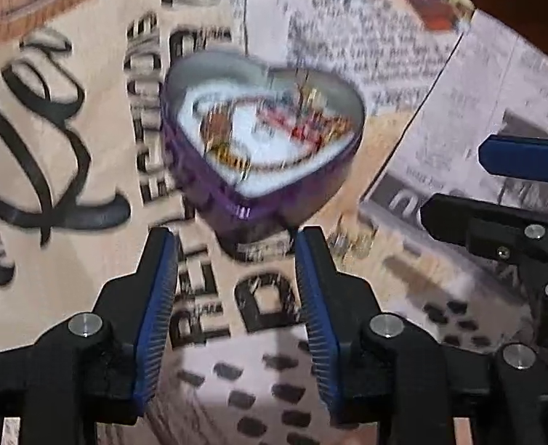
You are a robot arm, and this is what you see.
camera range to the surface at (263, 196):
0.175 m
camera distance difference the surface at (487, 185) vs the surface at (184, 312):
0.065 m
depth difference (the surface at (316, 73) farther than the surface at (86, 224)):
0.034 m
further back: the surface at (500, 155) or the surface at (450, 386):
the surface at (500, 155)
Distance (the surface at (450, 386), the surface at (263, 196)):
0.118 m
